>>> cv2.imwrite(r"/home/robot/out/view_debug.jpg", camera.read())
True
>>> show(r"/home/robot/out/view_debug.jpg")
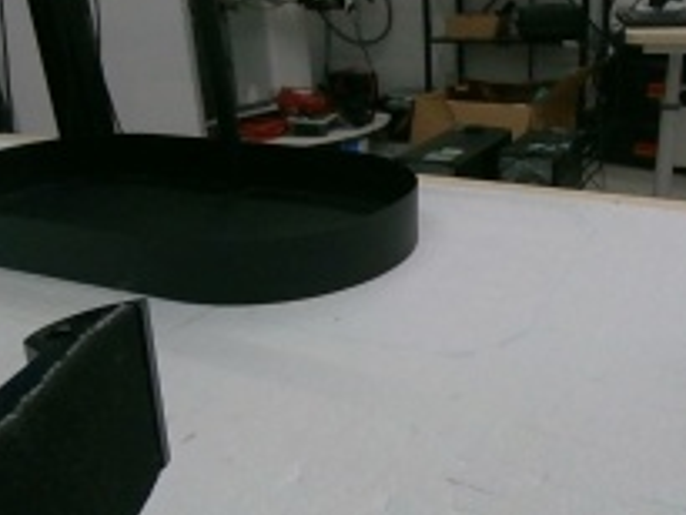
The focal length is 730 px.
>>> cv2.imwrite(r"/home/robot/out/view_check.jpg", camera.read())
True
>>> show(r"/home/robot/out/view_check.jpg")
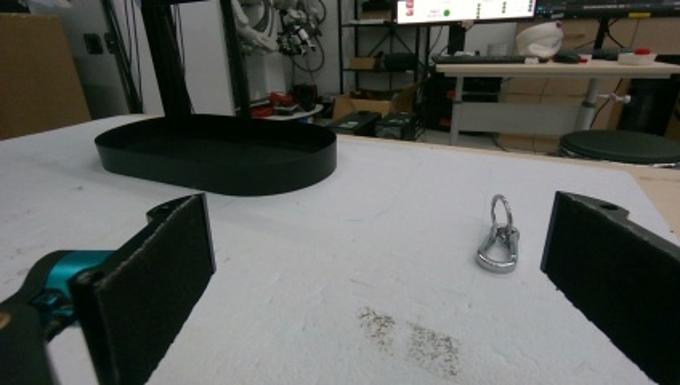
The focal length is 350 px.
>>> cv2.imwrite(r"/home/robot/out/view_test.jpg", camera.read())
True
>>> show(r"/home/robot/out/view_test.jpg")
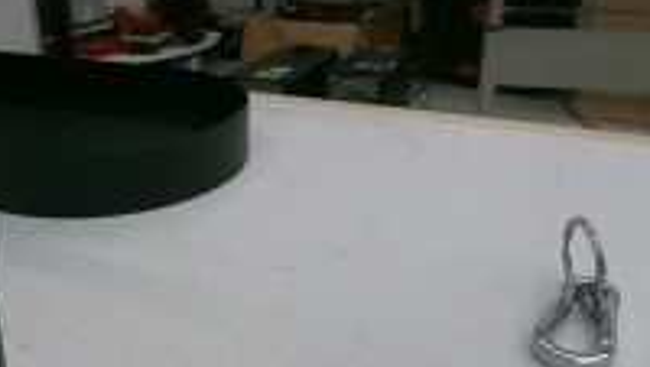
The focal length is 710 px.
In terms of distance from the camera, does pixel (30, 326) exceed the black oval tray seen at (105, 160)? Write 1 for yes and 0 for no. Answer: 0
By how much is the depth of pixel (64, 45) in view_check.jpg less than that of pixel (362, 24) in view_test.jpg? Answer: 884 millimetres
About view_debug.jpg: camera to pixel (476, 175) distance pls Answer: around 1722 millimetres
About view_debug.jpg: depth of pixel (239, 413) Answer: around 246 millimetres
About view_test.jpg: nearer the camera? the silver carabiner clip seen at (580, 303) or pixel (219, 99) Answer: the silver carabiner clip seen at (580, 303)
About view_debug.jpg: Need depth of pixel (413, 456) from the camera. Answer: around 215 millimetres
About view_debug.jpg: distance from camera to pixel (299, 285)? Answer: around 320 millimetres
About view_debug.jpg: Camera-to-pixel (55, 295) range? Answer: around 349 millimetres
